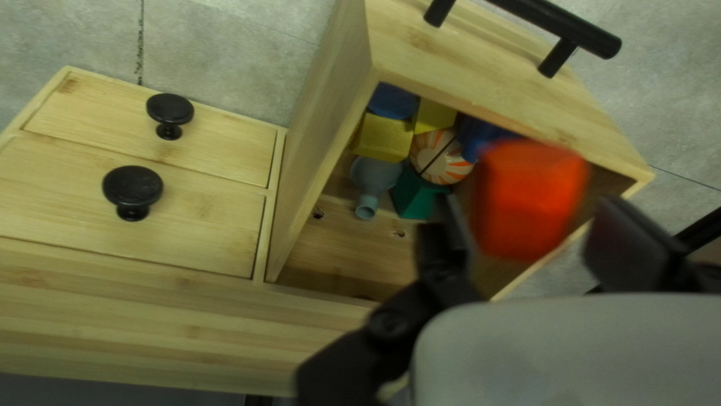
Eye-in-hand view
Query: the camera and the green block at <415, 194> less than 720 mm apart? (Y/N)
Result: Y.
Query: What's the camera depth reading for the spot at <693, 311> (mm)? Number only.
Result: 77
Query: What's the range from the camera to the spot at <679, 174> (mm)? Number only.
Result: 415
Query: What is the depth value of the spot at <506, 332> (mm)? Number only.
Result: 74
Query: Depth to the drawer at <488, 71>, please. Measure in mm. Number only.
Result: 195
Query: What's the camera depth reading for the spot at <696, 207> (mm)? Number only.
Result: 457
